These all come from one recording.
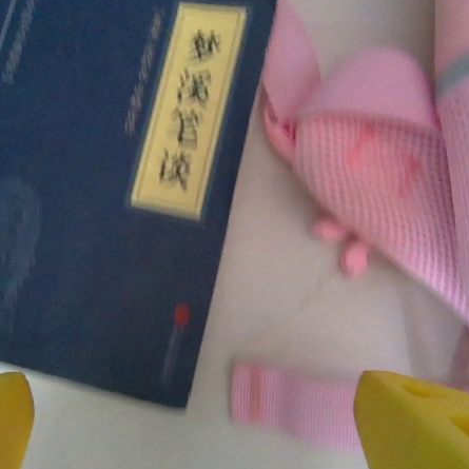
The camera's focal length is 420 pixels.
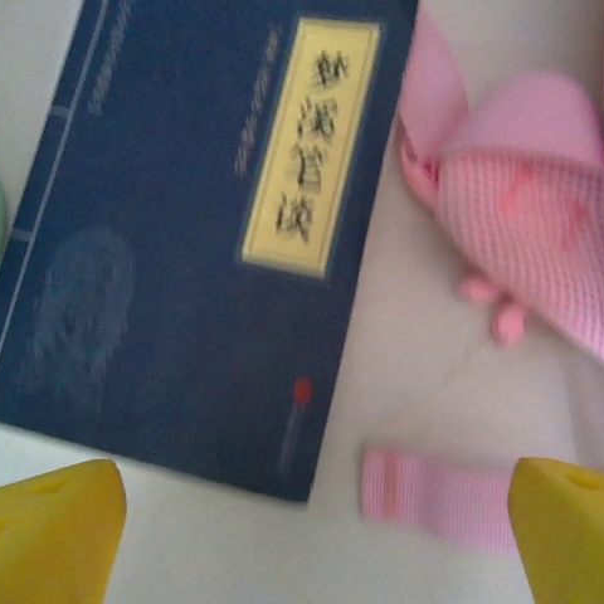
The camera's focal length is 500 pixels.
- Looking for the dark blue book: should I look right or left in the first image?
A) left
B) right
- A) left
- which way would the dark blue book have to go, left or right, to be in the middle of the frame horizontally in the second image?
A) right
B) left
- A) right
